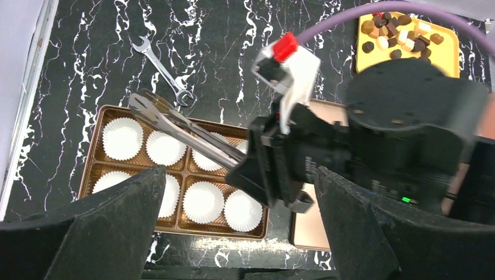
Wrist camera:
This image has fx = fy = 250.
I need to line up with the small wrench at (x=182, y=93). How far sideways, in mm? left: 120
Please say if the brown tray at (x=184, y=170) is on the left or right of the tool. left
How far does the TCP still need to travel forward to reach the level of the small wrench at (x=182, y=93), in mm? Leave out the unit. 325
